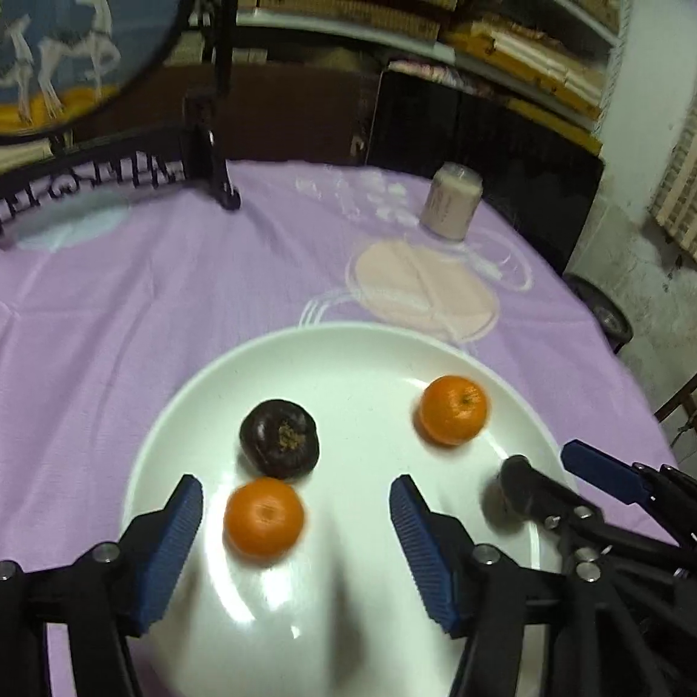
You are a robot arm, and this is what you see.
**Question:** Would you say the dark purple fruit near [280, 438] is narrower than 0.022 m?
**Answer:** No.

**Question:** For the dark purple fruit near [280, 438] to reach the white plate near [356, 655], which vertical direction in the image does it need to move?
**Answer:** down

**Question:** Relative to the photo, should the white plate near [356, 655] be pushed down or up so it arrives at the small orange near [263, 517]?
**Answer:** up

